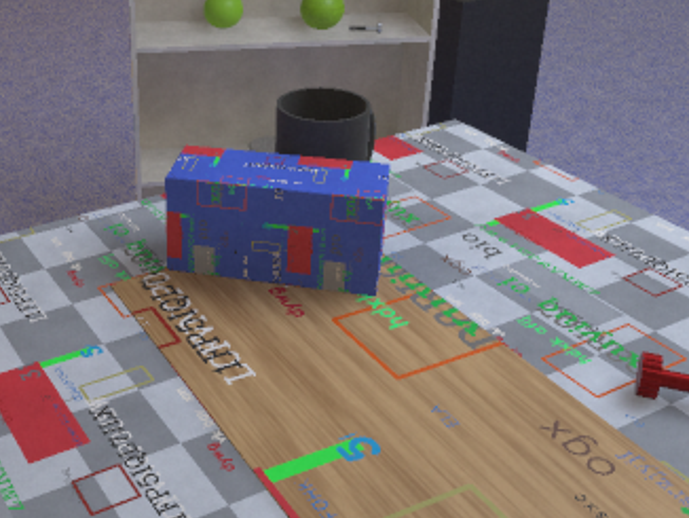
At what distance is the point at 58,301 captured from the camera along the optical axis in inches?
28.70

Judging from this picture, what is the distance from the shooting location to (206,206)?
2.432 ft

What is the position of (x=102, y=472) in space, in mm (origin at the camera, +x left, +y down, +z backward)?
(144, 128, -580)

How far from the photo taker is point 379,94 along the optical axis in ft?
6.41

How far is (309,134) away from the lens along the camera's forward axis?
2.554ft

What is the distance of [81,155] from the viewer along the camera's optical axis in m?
2.49

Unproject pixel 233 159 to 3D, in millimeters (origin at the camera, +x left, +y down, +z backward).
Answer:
(87, -78, -766)

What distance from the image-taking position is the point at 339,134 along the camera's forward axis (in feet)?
2.56

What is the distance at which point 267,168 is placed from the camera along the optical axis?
757 millimetres

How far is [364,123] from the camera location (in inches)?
31.25

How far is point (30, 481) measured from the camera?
1.862 ft
